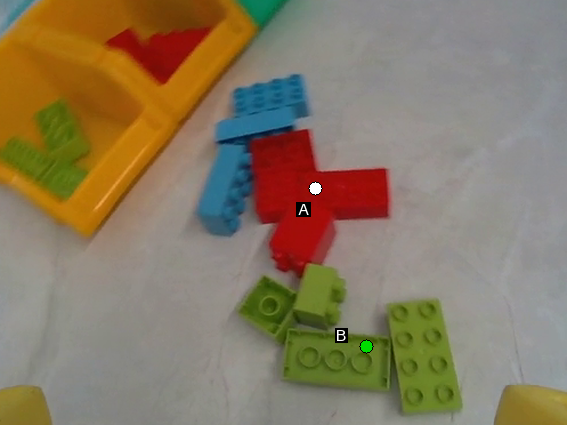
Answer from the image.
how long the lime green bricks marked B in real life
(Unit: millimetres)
Approximately 65 mm
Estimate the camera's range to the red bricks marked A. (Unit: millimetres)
Approximately 323 mm
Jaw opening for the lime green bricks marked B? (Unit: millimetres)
Approximately 32 mm
